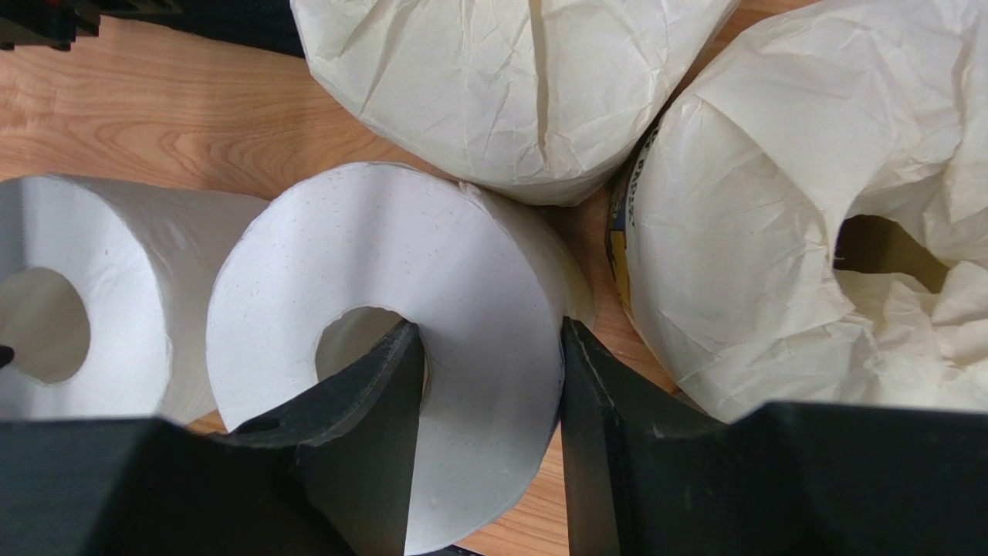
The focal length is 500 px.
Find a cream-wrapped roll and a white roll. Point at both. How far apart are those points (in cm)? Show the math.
Cream-wrapped roll: at (824, 130), depth: about 9.1 cm
White roll: at (375, 240), depth: about 13.0 cm
Offset across the image: about 9.3 cm
Depth offset = 13.0 - 9.1 = 3.9 cm
Total distance = sqrt(offset across the image^2 + depth offset^2) = sqrt(9.3^2 + 3.9^2) = 10.1 cm
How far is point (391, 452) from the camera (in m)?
0.107
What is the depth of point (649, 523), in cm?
6.2
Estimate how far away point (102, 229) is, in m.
0.155
